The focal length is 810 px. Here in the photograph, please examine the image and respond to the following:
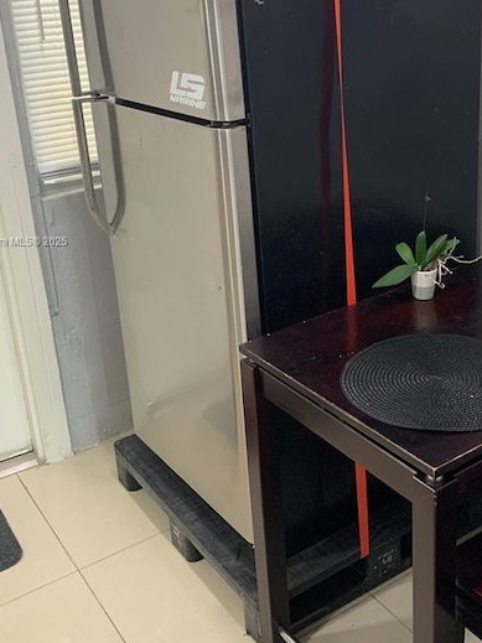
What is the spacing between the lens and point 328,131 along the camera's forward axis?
66.2 inches

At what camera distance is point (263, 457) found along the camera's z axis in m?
1.70

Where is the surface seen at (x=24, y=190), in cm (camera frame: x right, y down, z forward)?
(-63, -39, 238)

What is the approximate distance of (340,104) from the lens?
167 centimetres

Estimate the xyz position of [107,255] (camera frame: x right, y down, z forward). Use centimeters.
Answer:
(-42, -21, 259)

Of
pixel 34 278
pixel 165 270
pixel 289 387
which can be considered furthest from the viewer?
pixel 34 278

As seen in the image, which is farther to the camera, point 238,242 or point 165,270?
point 165,270

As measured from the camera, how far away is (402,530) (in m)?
2.05

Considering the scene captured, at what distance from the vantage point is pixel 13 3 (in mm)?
2222

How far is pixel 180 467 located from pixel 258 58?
1184 millimetres

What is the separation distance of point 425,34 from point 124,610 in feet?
5.20

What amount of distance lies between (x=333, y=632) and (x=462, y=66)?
54.4 inches

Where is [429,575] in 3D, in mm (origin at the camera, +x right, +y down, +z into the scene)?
(298, 399, 1300)

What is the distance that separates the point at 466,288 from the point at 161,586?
3.64 feet

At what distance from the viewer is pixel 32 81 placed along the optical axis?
2323mm

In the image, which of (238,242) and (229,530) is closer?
(238,242)

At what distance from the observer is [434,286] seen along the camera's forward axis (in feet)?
5.78

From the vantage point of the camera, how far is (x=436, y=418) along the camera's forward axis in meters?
1.33

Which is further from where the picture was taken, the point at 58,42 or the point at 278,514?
the point at 58,42

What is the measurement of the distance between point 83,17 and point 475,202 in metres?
1.10

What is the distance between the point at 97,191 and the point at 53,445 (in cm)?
85

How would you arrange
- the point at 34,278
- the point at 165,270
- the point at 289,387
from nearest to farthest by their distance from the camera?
the point at 289,387 < the point at 165,270 < the point at 34,278

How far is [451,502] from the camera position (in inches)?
48.9
